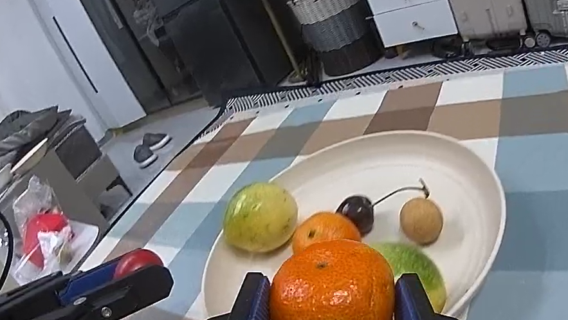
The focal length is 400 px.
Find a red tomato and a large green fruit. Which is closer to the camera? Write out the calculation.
Red tomato: at (139, 259), depth ≈ 19.0 cm
Large green fruit: at (260, 218), depth ≈ 25.8 cm
Depths: 19.0 < 25.8
Closer: red tomato
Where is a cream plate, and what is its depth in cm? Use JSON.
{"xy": [378, 163], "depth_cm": 30.4}
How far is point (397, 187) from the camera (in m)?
0.282
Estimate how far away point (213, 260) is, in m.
0.265
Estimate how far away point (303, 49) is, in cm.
216.5
